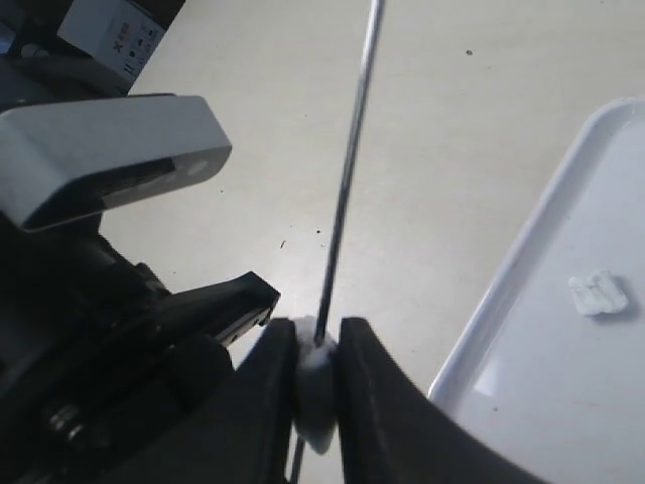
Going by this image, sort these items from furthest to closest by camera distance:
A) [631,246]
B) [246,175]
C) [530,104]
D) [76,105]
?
[246,175] > [530,104] > [631,246] > [76,105]

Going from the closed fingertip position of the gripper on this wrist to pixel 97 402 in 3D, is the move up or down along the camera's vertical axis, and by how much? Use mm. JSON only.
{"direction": "down", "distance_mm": 18}

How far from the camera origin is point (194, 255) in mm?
563

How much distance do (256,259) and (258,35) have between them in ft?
1.230

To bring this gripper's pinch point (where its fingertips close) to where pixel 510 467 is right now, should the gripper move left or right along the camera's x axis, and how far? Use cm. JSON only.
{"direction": "right", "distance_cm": 2.4}

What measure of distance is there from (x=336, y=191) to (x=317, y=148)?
68 mm

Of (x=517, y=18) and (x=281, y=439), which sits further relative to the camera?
(x=517, y=18)

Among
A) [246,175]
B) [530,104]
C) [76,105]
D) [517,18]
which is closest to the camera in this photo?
[76,105]

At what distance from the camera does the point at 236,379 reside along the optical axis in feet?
0.284

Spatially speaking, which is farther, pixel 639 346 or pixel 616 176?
pixel 616 176

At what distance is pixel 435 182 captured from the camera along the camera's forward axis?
407 mm

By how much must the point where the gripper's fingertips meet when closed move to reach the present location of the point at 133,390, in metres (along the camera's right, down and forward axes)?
(-0.053, 0.017, 0.024)

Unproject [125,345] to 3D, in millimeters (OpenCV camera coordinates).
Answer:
(-59, 37, 150)

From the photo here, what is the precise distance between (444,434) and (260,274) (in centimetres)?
41.8

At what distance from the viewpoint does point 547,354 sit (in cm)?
29.6

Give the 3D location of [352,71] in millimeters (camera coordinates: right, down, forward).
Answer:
(35, -163, 543)

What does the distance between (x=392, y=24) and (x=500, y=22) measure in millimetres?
129

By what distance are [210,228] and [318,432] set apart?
0.484m

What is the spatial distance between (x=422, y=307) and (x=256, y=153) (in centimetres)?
30.2

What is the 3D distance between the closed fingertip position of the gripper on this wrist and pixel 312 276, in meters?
0.320

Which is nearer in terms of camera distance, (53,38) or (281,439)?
(281,439)

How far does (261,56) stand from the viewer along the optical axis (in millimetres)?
681

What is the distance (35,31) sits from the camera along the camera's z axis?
1.792 metres

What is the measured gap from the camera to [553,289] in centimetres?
31.1

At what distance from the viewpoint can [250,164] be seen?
0.579m

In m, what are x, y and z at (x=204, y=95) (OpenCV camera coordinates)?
(-0.171, -0.185, 0.733)

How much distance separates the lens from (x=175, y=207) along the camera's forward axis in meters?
0.635
